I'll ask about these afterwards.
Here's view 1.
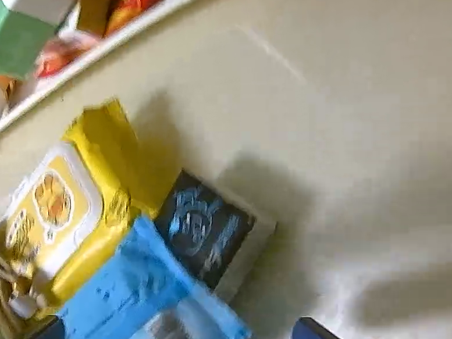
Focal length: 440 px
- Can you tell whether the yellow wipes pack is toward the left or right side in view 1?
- left
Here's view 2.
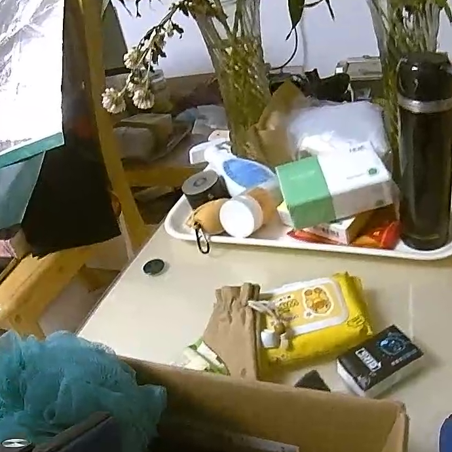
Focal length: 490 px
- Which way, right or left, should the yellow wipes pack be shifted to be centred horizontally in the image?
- left
